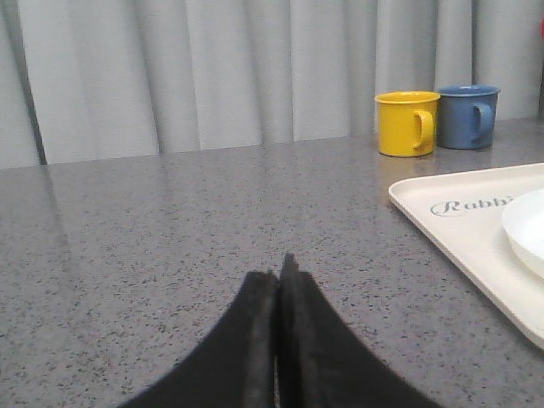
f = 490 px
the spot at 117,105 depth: 0.662 meters
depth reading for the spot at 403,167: 0.553 meters
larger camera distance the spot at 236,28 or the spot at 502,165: The spot at 236,28
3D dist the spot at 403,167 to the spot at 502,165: 0.102 meters
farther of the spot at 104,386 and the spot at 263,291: The spot at 104,386
